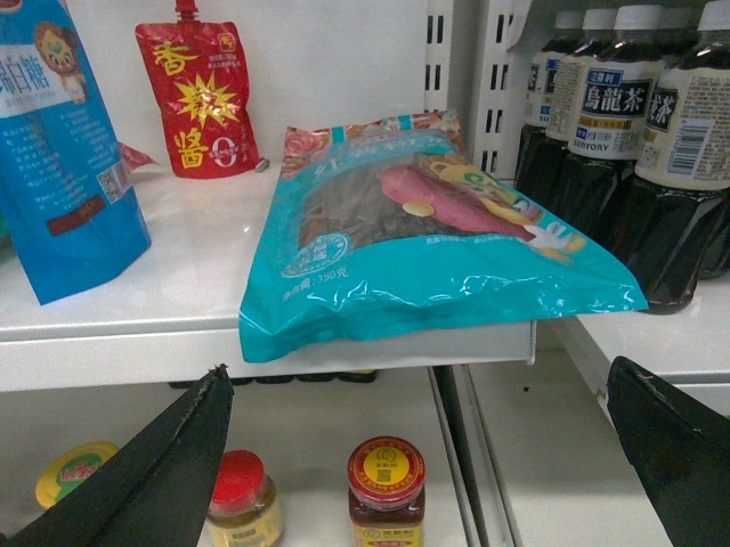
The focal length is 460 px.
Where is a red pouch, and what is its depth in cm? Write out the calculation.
Pixel: (195, 96)
Edge pixels: (156, 101), (247, 76)
Span in pixels = sqrt((247 - 156)^2 + (101 - 76)^2) = 94 px
Actual span: about 9.6 cm
Distance = focal length * actual span / span in pixels = 460 * 9.6 / 94 = 47.0 cm
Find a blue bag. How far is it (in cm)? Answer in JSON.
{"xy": [57, 149], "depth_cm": 26.5}
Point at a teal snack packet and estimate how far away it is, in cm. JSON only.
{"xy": [422, 252], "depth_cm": 24.4}
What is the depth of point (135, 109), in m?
0.500
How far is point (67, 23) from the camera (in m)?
0.287
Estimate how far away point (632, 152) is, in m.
0.364
